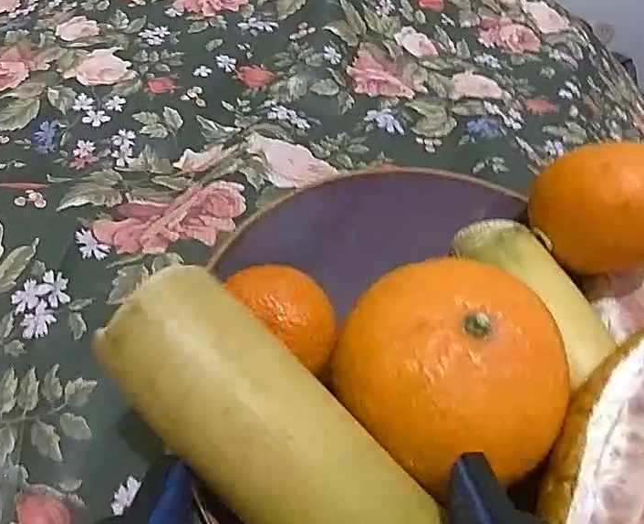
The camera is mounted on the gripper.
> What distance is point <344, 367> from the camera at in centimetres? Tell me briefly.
Maybe 13.7cm.
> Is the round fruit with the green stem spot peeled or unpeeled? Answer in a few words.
Unpeeled, skin still on
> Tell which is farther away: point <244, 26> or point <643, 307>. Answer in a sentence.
Point <244, 26> is the more distant one.
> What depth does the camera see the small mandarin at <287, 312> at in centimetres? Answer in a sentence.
I'd say 14.4cm.
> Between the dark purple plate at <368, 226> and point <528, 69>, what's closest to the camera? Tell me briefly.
The dark purple plate at <368, 226>, I think.
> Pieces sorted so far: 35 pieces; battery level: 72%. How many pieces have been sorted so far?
So far, 35 pieces have been sorted.
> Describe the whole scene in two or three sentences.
Several orange citrus fruits and pale yellow-green cylindrical pieces are gathered on a dark purple plate, with a cut piece showing a pale inside at the right edge. The plate rests on a dark green cloth printed with pink roses and small pale flowers. Dark gripper tips are visible along the bottom of the view.
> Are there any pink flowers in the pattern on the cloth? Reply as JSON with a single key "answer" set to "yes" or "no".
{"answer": "yes"}
